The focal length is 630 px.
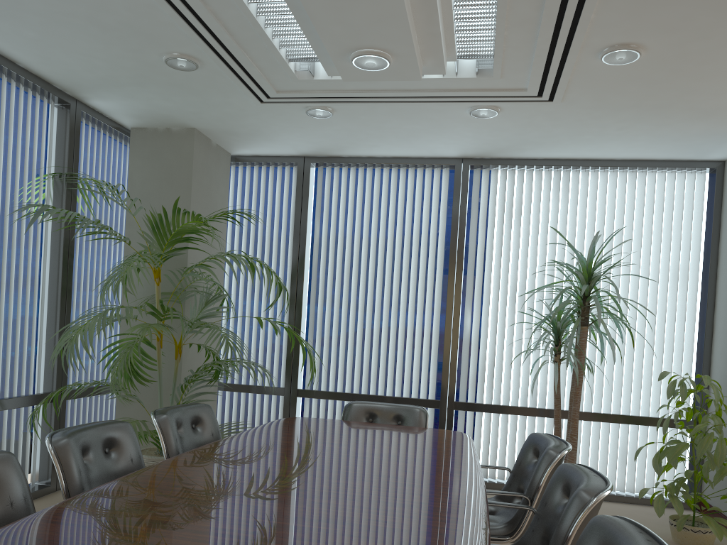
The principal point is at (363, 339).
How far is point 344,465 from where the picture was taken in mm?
3008

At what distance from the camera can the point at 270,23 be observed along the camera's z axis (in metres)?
3.47

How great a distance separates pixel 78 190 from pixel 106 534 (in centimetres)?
404

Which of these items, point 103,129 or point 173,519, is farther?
point 103,129

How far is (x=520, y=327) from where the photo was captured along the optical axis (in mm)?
5816

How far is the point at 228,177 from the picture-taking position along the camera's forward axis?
613cm

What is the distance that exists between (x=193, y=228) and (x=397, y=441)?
209cm

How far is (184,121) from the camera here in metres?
5.21

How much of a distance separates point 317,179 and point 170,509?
4.55 meters

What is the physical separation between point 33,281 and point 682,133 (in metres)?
5.03

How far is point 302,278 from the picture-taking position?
6076 mm

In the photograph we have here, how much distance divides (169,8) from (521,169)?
354 centimetres

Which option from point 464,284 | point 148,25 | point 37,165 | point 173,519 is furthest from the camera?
point 464,284

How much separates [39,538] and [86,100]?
404 centimetres

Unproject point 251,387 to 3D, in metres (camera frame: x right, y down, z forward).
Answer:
(-1.11, 0.48, 6.20)

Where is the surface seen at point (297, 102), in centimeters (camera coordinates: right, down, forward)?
(-49, -173, 458)

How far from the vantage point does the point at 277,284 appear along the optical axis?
14.1 feet

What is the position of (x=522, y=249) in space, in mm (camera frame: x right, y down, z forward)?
(1476, -834, 5824)

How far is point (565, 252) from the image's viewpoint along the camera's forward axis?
578cm

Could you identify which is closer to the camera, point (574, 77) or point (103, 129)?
point (574, 77)

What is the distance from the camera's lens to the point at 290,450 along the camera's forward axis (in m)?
3.30

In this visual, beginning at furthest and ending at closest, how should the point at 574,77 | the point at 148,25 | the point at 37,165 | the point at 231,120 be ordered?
the point at 231,120 → the point at 37,165 → the point at 574,77 → the point at 148,25
